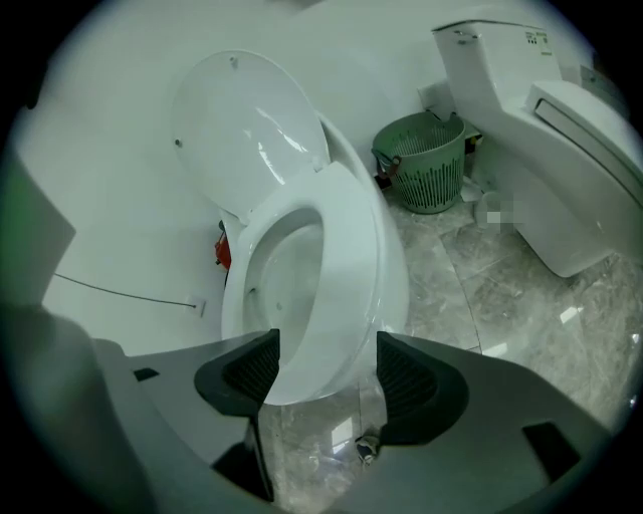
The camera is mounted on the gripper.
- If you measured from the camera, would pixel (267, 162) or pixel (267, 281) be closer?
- pixel (267, 162)
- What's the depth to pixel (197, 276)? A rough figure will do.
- ~26 inches
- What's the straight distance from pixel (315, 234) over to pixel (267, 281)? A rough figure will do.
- ~7 inches
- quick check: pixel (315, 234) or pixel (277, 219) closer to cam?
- pixel (277, 219)
